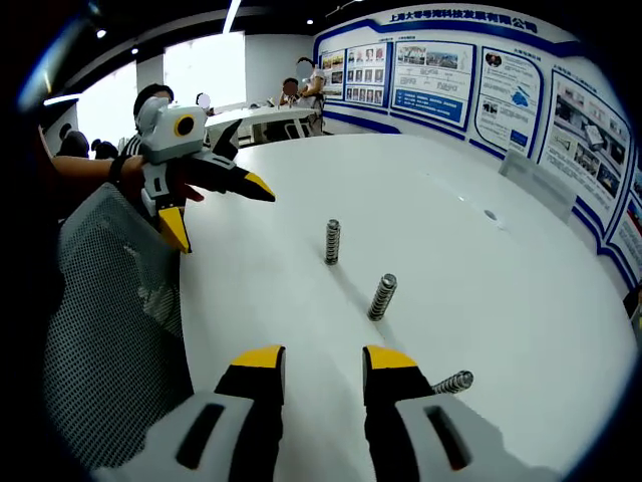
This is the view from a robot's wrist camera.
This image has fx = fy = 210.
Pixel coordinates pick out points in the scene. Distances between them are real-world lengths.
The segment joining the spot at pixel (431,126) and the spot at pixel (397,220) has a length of 2.36 m.
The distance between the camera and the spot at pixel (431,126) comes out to 1.92 m.
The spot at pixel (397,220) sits 0.34 m from the camera.
